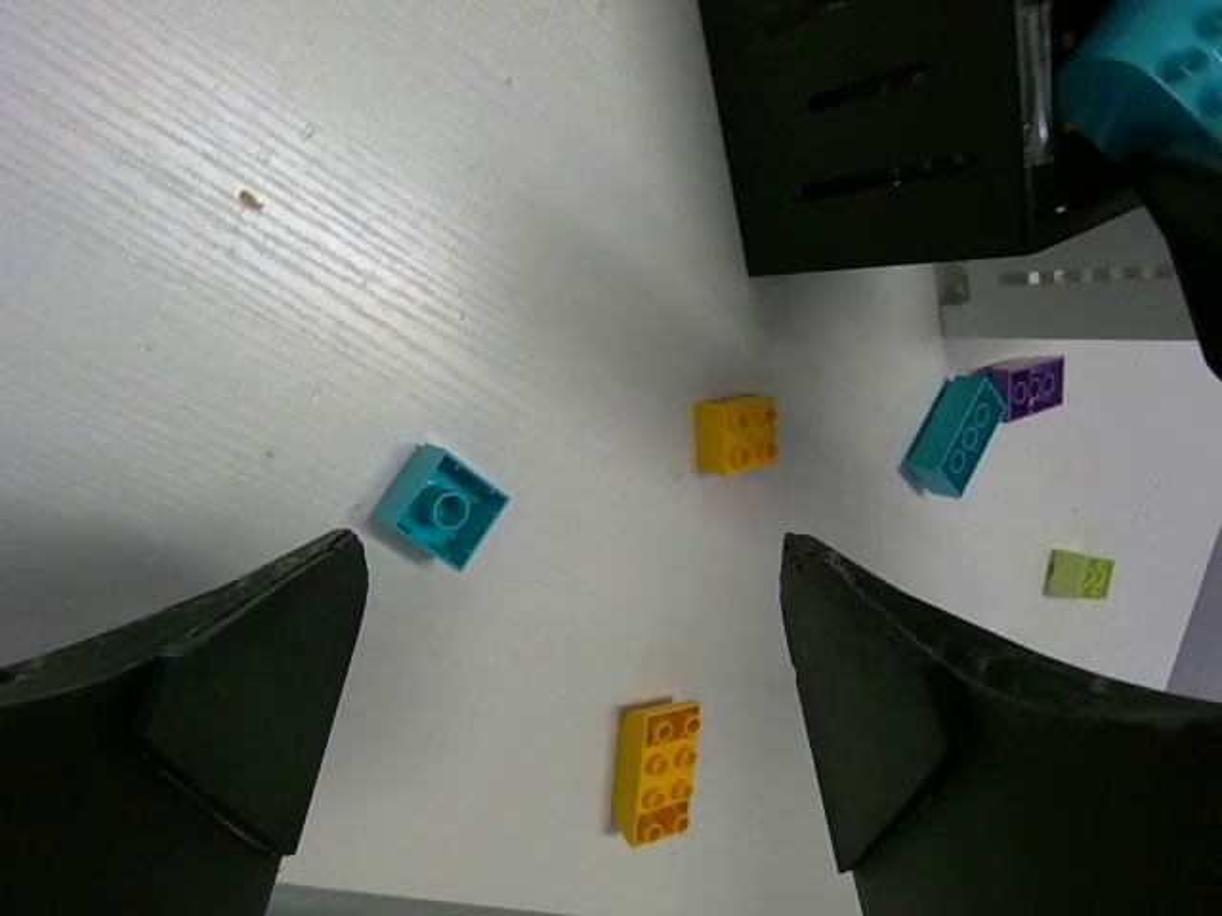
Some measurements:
- A mislabeled point sits on the teal lego at 440,508 although it was supposed to mark the orange two-by-four lego at 657,771. Is the mistake an offset to the left or right?
- Left
- Suppose the orange two-by-four lego at 657,771 got nudged directly away from the teal lego at 440,508. Would it move to the left or right in the image?
- Right
